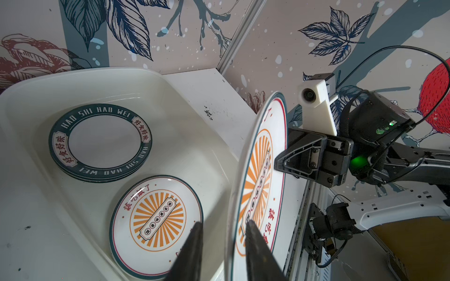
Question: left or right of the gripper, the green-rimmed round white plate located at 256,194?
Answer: right

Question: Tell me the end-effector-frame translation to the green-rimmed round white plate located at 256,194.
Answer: 3.1 cm to the right / 2.2 cm down / 4.6 cm forward

